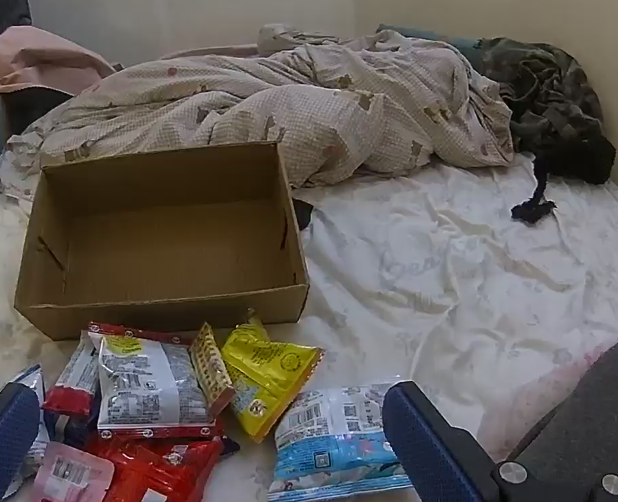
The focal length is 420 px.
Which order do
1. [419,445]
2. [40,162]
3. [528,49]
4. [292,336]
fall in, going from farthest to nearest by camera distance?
[528,49]
[40,162]
[292,336]
[419,445]

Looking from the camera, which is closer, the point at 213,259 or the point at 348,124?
the point at 213,259

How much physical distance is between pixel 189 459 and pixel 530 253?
522 millimetres

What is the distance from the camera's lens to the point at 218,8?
1.63 metres

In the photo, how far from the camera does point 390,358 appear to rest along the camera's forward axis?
0.40 metres

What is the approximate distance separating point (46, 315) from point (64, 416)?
110 mm

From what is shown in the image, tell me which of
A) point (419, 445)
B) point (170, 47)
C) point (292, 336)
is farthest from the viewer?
point (170, 47)

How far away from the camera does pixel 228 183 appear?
1.650 ft

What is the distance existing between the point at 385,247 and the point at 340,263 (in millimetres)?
71

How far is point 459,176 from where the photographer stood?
0.76 metres

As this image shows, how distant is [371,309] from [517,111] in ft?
2.62

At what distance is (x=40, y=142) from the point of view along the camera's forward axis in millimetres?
795

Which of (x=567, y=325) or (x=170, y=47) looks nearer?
(x=567, y=325)

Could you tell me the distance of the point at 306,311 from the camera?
0.46 metres

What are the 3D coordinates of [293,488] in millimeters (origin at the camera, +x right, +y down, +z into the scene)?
(-3, 164, 257)

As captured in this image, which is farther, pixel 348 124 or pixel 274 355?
pixel 348 124

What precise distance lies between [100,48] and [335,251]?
1.62 metres

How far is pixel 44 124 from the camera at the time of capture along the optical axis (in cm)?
87.2

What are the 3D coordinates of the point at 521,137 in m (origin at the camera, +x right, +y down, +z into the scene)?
(0.528, -0.270, 0.888)

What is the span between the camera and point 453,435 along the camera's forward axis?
0.279 feet

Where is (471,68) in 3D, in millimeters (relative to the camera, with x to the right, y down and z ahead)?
(428, -447, 916)

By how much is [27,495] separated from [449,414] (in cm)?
37.1

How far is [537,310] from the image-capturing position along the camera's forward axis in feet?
1.44
